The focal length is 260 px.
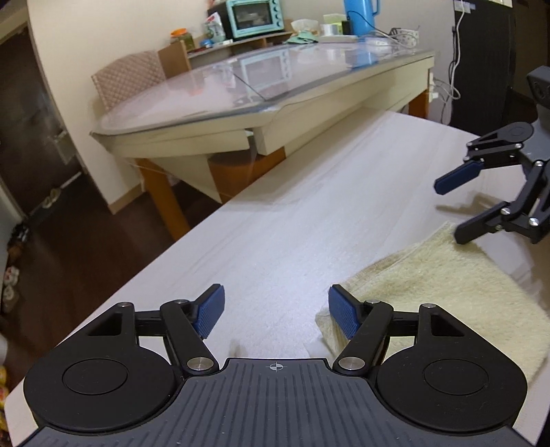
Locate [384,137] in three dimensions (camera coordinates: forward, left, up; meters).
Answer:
(0.358, -0.168, 0.140)

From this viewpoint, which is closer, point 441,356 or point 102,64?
point 441,356

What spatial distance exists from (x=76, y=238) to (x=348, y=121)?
6.289ft

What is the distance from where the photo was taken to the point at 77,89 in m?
1.011

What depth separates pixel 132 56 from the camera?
1085 mm

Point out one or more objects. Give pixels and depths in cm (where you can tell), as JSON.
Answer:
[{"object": "pale wooden table", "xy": [292, 224], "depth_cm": 26.2}, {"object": "cream towel", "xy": [447, 292], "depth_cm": 15.3}, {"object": "glass-topped table", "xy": [268, 89]}, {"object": "dark floor", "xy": [52, 275]}, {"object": "quilted chair", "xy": [127, 79], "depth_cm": 112.4}]

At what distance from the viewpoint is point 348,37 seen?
75.9cm

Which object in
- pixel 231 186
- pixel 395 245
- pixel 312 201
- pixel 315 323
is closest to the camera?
pixel 315 323

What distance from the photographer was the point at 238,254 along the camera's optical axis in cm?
24.5

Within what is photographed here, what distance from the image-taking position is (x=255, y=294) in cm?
20.9

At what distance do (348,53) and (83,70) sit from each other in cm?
145.9

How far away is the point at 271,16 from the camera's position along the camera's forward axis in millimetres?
1372

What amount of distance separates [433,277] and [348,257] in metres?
0.078

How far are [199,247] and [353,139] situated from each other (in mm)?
274

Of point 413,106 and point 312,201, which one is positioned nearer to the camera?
point 312,201

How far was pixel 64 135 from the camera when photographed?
1738 millimetres

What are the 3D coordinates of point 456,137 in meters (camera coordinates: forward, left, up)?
(0.333, -0.302, 0.151)

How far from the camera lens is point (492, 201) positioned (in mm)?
224
